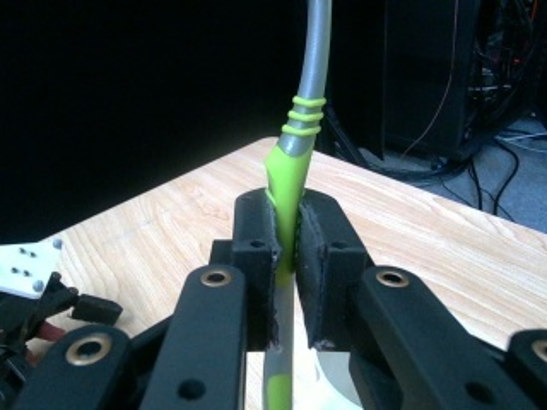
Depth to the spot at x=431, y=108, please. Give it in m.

approx. 1.472 metres

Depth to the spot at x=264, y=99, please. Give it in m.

approx. 0.930 metres

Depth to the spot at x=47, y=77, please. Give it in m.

approx. 0.621 metres

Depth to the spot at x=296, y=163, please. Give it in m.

approx. 0.095 metres

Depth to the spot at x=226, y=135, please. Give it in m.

approx. 0.895 metres

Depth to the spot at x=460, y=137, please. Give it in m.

approx. 1.474 metres

